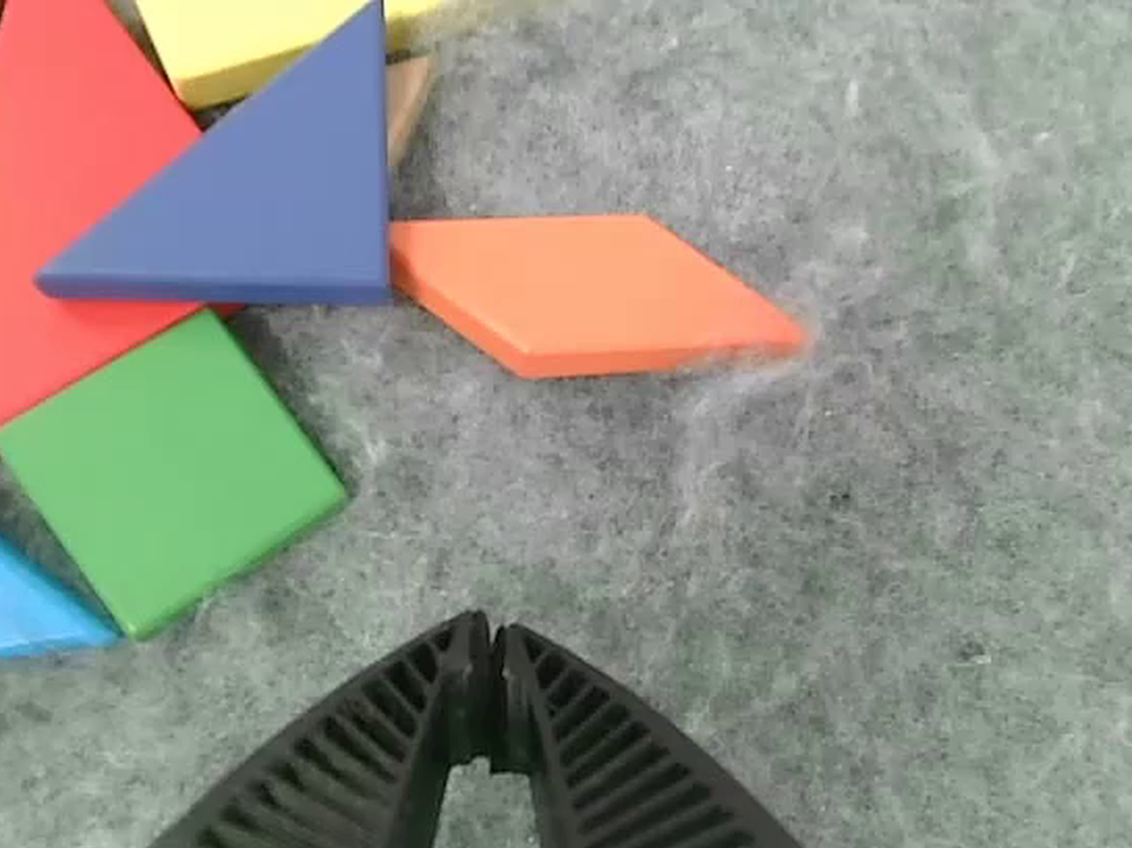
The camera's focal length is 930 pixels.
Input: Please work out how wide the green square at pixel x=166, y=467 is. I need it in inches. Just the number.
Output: 1.4
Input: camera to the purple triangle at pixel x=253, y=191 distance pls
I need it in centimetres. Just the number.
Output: 13.4
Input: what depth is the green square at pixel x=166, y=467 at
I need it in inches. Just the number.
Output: 5.2
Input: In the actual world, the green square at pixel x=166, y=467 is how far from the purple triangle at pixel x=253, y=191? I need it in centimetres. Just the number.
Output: 4.1
